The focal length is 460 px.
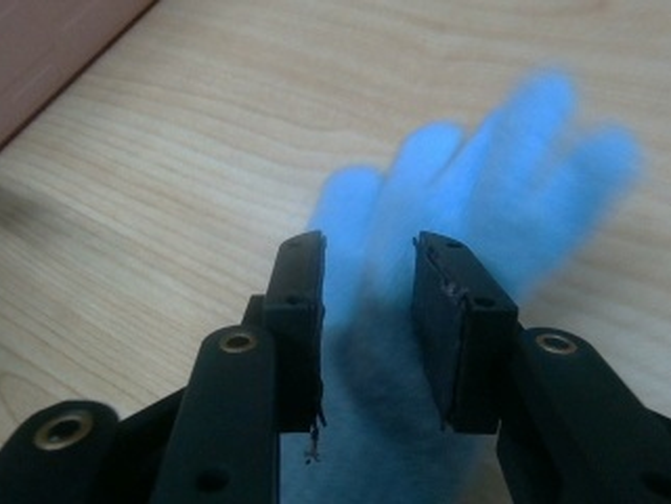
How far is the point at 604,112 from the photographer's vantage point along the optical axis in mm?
150

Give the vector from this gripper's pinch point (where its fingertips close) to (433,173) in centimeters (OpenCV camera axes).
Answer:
(1.9, -2.7, 0.6)

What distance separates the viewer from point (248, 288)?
14.1 centimetres

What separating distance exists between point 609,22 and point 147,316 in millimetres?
195

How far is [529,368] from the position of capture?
0.204 feet

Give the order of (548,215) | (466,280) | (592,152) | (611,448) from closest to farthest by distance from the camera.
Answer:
(611,448)
(466,280)
(548,215)
(592,152)

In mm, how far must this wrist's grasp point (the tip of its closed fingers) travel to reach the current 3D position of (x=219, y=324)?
50

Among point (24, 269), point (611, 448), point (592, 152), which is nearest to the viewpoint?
point (611, 448)

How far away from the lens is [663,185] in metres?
0.13

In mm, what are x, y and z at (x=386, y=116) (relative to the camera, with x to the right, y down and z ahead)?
(19, -49, 167)

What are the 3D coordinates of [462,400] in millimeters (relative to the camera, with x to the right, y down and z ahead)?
(19, 23, 70)

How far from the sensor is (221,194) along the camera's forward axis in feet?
0.53

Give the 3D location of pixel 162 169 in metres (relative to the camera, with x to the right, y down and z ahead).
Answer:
(-0.067, -0.032, 0.175)

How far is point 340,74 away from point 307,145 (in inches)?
1.52

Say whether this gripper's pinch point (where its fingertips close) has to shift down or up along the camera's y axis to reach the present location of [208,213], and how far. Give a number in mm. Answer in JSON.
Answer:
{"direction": "up", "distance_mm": 20}

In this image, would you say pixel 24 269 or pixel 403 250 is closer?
pixel 403 250

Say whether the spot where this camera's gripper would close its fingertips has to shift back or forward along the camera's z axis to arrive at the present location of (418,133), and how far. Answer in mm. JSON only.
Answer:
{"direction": "forward", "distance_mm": 47}

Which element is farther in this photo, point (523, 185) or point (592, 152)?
point (592, 152)

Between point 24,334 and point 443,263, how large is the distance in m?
0.14

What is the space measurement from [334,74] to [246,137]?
0.146 ft

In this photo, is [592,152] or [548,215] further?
[592,152]

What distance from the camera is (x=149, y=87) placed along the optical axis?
204 mm

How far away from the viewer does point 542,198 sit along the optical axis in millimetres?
105

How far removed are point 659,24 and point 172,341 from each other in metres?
0.20

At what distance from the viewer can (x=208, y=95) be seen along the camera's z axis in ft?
0.63

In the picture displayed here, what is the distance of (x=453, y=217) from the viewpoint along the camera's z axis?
0.347 feet
